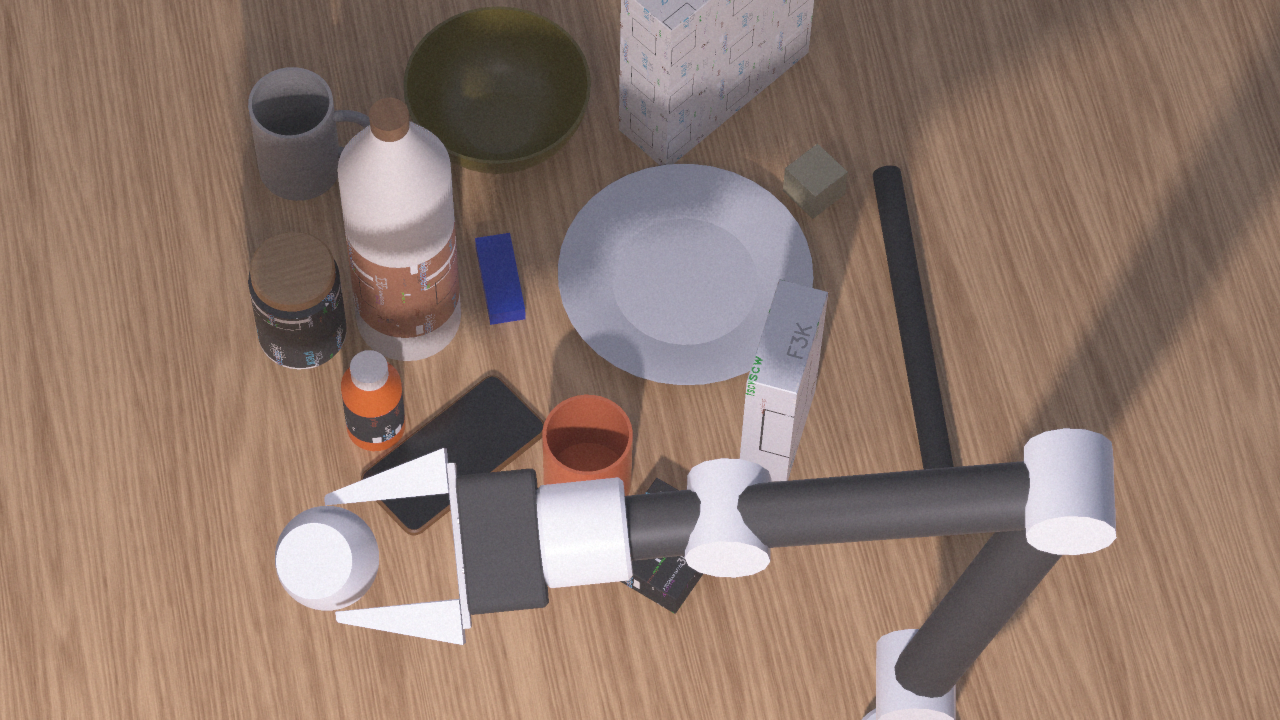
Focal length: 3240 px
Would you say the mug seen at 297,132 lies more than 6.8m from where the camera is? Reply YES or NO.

NO

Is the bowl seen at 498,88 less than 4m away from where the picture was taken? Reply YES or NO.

YES

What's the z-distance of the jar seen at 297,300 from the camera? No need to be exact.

2.6m

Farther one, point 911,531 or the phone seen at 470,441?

the phone seen at 470,441

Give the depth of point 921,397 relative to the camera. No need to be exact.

2.7m

